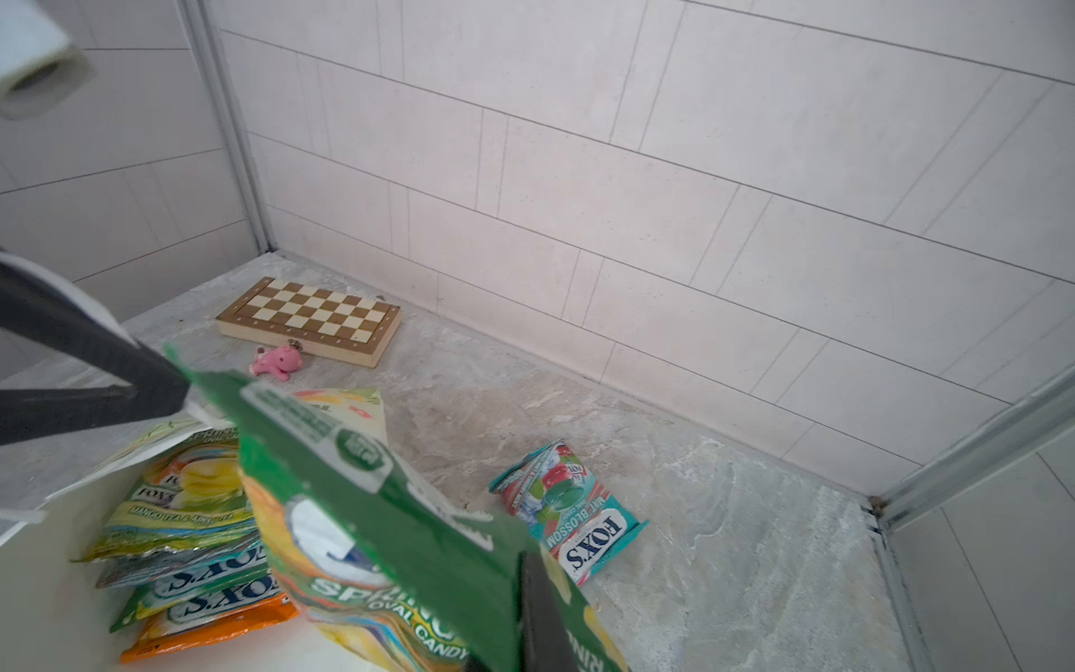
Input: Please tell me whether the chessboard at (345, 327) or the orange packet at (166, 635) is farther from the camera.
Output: The chessboard.
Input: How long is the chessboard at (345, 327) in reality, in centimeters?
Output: Roughly 25 centimeters.
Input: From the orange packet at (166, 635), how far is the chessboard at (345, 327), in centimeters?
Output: Roughly 39 centimeters.
